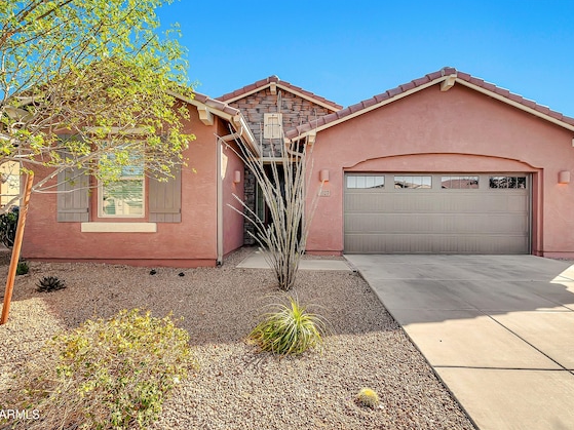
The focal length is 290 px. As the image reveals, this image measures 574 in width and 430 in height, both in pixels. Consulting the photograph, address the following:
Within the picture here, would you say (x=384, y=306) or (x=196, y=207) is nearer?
(x=384, y=306)

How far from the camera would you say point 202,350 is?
255cm

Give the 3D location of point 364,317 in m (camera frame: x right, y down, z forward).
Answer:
(0.88, 1.17, 3.23)

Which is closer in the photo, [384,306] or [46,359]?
[46,359]

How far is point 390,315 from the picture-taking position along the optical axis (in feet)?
10.7

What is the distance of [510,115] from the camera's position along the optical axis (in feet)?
23.4

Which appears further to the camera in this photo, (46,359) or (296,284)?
(296,284)

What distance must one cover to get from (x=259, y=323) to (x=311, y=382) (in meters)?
1.10

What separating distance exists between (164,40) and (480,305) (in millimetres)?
5221

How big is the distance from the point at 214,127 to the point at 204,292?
11.0 feet

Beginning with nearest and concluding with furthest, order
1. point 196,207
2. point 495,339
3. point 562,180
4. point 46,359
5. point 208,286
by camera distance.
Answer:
1. point 46,359
2. point 495,339
3. point 208,286
4. point 196,207
5. point 562,180

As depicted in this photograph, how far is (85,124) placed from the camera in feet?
17.4

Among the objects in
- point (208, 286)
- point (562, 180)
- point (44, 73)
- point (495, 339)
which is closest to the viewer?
point (495, 339)

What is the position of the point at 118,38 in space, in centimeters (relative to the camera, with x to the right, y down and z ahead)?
(-188, -198, 327)

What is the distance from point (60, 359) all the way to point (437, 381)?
8.60 ft

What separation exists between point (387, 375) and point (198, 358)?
1.52 meters

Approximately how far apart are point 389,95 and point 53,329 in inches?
295

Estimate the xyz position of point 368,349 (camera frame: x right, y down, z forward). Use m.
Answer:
(0.72, 1.20, 2.52)

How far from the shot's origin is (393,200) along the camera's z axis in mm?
7478

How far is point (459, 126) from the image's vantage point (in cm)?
716

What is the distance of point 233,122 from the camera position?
5667mm

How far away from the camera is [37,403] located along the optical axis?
68.5 inches

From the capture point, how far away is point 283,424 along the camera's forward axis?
5.51 ft
